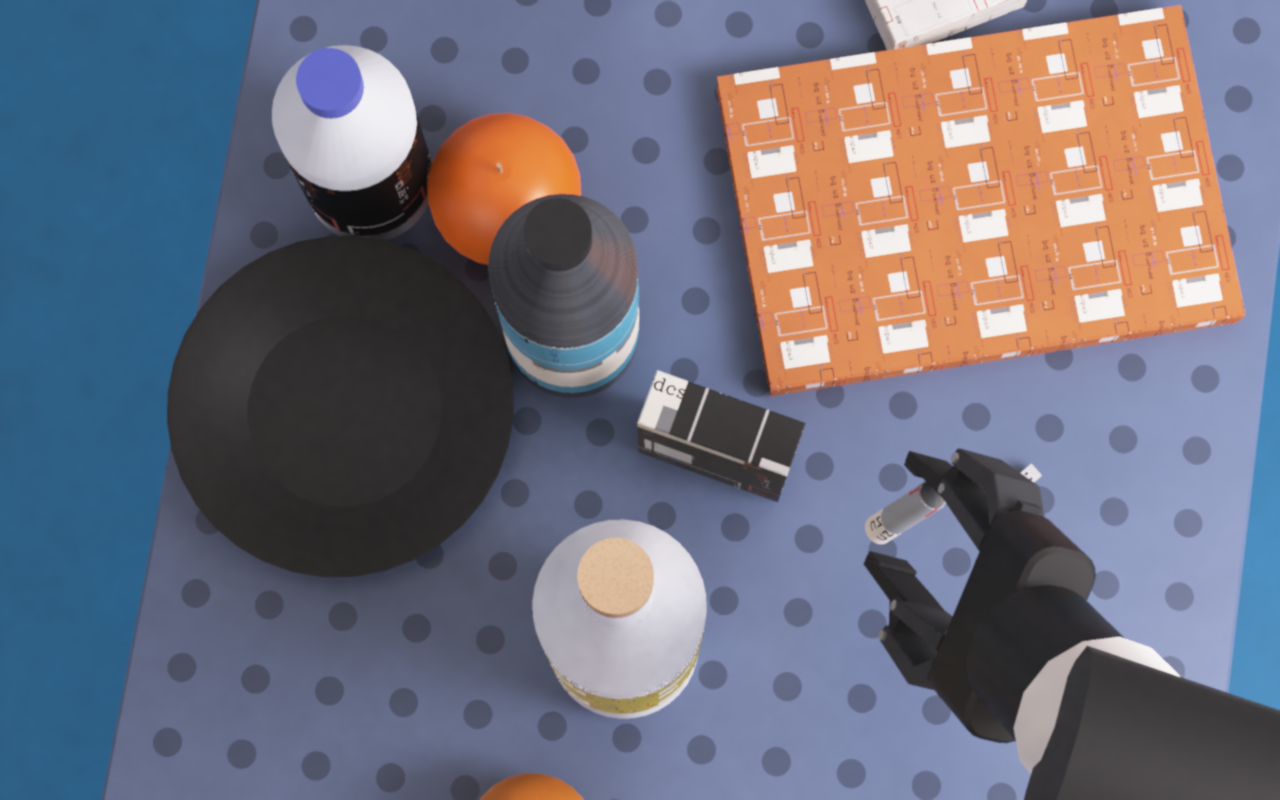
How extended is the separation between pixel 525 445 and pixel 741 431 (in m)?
0.140

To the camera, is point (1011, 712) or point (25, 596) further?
point (25, 596)

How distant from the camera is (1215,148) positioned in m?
1.326

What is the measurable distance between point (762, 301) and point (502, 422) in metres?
0.147

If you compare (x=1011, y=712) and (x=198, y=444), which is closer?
(x=1011, y=712)

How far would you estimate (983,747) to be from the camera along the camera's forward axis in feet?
4.166

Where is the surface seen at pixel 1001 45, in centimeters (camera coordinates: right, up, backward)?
(18.9, 18.6, -131.8)

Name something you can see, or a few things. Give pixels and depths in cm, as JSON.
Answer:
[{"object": "box", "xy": [718, 436], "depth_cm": 120.9}]

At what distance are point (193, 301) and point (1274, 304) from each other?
86.2 centimetres

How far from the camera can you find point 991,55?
4.322ft

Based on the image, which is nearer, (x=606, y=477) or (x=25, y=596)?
(x=606, y=477)

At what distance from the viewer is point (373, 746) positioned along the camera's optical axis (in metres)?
1.271

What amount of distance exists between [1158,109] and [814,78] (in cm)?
18.0

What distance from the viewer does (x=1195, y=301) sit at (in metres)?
1.293

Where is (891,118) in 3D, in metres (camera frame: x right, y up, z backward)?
(0.131, 0.147, -1.311)

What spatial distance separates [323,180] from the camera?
1204 mm

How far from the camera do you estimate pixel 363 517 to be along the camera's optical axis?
1.285 meters

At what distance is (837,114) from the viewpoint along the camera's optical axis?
1.312 meters
